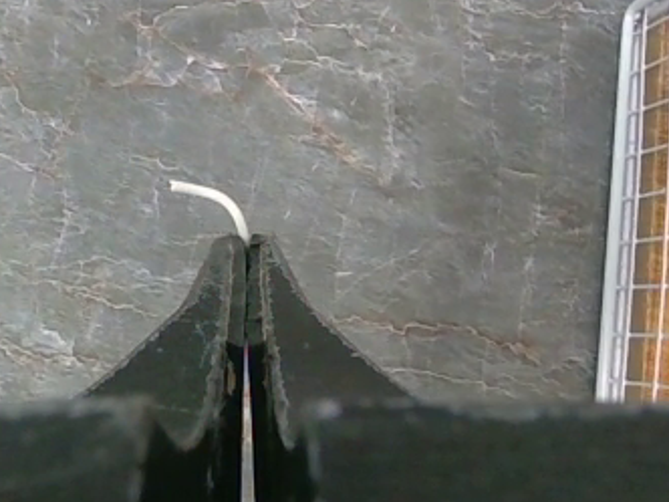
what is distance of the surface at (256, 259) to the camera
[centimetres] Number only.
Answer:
13.5
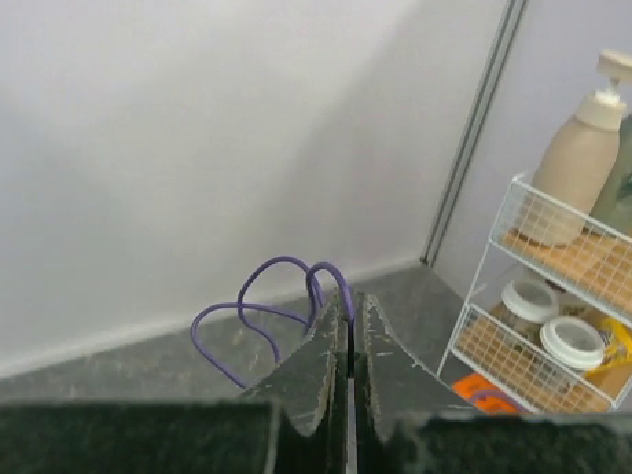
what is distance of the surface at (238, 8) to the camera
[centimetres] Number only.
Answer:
72.0
